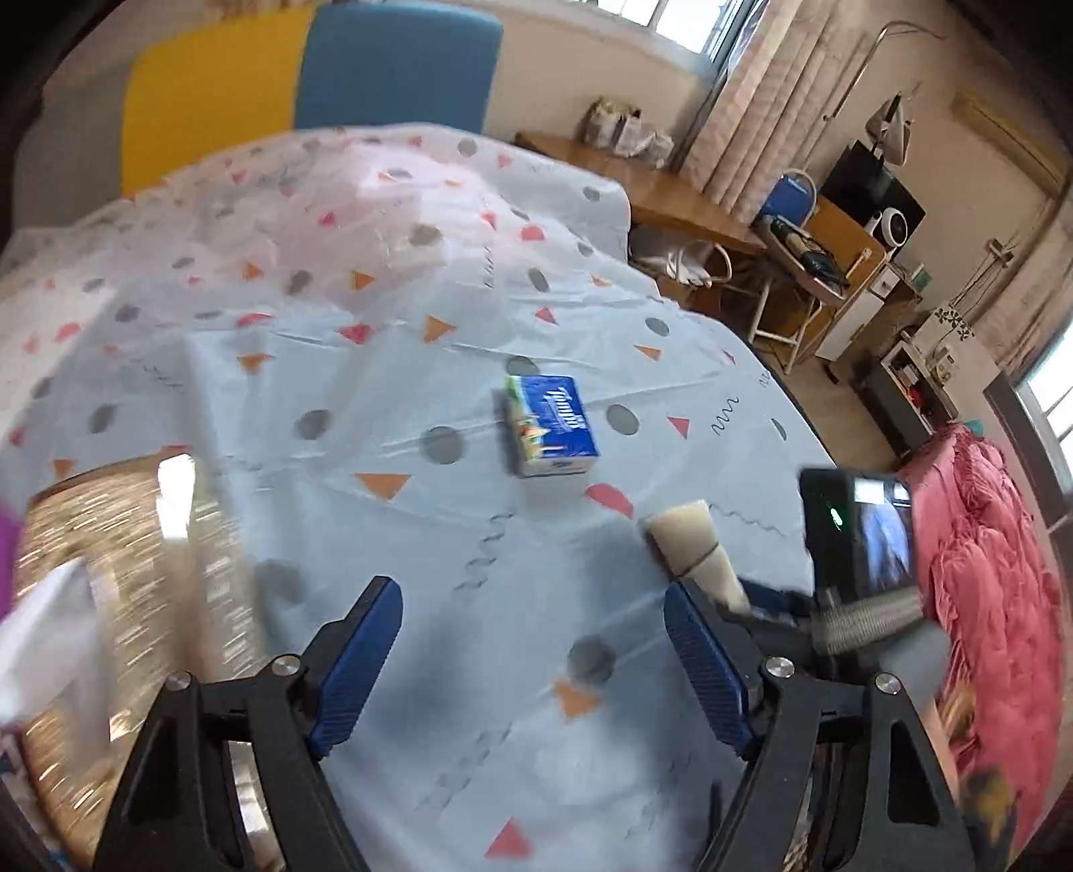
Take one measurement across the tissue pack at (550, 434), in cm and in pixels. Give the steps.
Real size ≈ 7.9 cm
Edge pixels: (536, 374), (561, 475)
Apparent size = sqrt((561 - 536)^2 + (475 - 374)^2) = 104 px
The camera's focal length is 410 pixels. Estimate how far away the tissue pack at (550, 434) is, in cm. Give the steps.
Depth = focal length * real size / apparent size = 410 * 7.9 / 104 = 31.1 cm
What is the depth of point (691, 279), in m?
0.868
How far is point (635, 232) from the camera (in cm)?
84.4
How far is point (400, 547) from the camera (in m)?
0.238
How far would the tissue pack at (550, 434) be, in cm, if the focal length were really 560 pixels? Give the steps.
Depth = focal length * real size / apparent size = 560 * 7.9 / 104 = 42.5 cm
